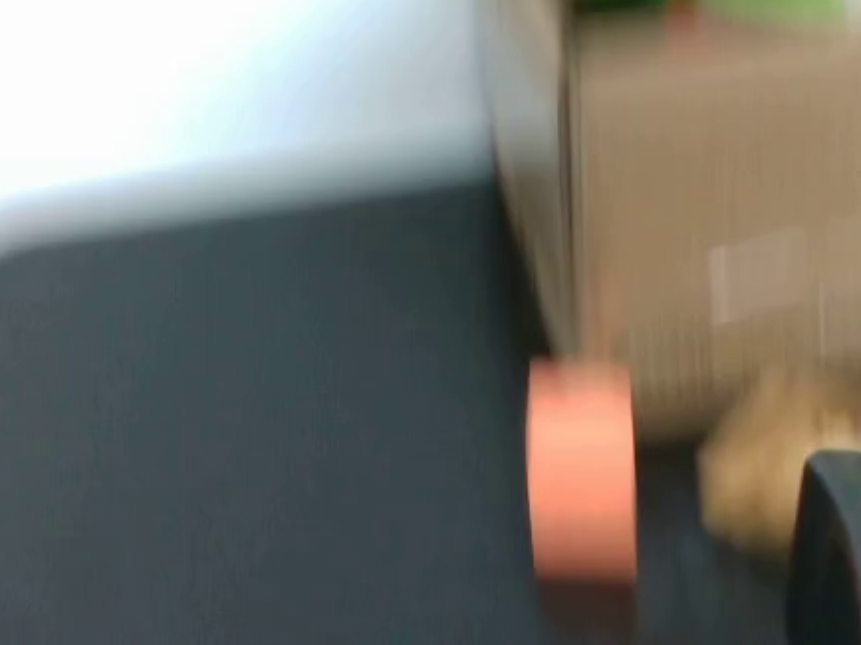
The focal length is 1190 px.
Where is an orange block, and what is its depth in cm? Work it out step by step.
Position in the image: (578, 401)
Endpoints: (578, 366), (584, 581)
Size in pixels = sqrt((584 - 578)**2 + (581 - 366)**2) = 215 px
Physical size ~ 7.7 cm
Distance from the camera = focal length * physical size / size in pixels = 1190 * 7.7 / 215 = 42.6 cm
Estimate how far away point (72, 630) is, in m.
0.409
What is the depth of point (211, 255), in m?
0.590
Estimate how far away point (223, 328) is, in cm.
54.1
